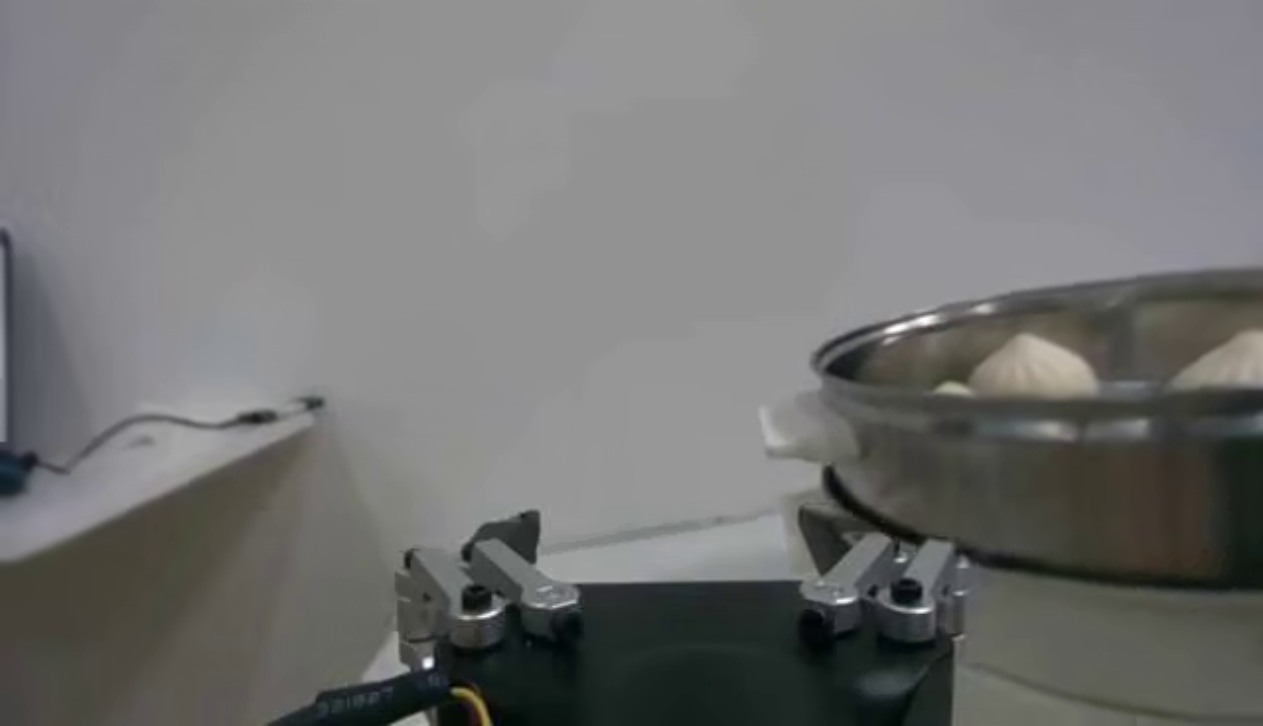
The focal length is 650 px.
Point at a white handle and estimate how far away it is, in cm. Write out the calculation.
Pixel: (810, 435)
Opposite edges: (764, 446), (843, 420)
Apparent span = sqrt((843 - 764)**2 + (446 - 420)**2) = 83 px
Actual span ~ 4.2 cm
Depth = focal length * actual span / apparent span = 650 * 4.2 / 83 = 32.9 cm
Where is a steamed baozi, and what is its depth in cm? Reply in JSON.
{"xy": [1033, 365], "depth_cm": 41.0}
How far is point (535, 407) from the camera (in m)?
0.695
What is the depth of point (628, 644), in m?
0.149
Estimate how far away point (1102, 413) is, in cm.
22.9
